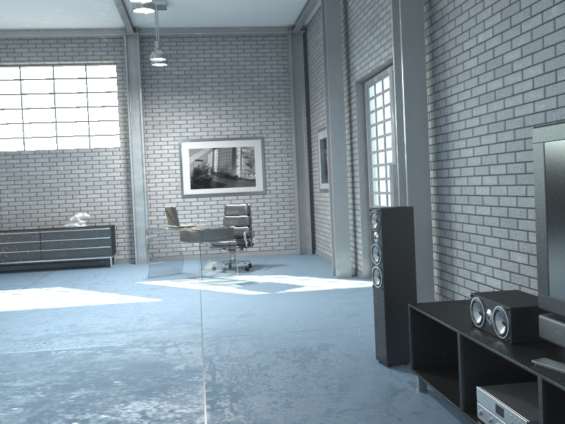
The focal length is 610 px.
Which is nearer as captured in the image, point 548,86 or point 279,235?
point 548,86

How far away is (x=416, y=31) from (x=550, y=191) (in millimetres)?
2998

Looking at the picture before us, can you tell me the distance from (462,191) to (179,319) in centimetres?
286

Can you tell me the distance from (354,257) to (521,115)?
4.53 m

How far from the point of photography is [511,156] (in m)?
3.99

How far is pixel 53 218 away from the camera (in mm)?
10378

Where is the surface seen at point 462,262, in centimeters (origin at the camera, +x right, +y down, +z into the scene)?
(141, 40, 481)

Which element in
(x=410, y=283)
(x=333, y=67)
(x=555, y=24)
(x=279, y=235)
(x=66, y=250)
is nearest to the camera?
(x=555, y=24)

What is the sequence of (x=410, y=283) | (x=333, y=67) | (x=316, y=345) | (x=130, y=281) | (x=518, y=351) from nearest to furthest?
(x=518, y=351) → (x=410, y=283) → (x=316, y=345) → (x=333, y=67) → (x=130, y=281)

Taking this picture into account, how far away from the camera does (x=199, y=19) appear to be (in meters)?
9.91

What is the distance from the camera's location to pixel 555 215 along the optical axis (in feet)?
7.83

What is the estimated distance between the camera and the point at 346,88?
810cm

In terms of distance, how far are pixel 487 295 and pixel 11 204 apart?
9240 mm

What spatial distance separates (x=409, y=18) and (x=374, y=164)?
260 cm

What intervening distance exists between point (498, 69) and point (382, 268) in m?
1.55

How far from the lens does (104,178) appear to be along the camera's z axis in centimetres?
1048

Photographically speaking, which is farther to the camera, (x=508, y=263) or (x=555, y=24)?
(x=508, y=263)

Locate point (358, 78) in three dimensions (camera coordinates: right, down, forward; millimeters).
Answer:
(937, -1635, 7477)

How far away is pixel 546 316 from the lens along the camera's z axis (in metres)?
2.50

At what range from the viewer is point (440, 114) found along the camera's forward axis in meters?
5.08

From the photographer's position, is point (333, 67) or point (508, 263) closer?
point (508, 263)

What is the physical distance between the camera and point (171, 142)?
34.8 feet

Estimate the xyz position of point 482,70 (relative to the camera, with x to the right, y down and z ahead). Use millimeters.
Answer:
(1412, -998, 4311)
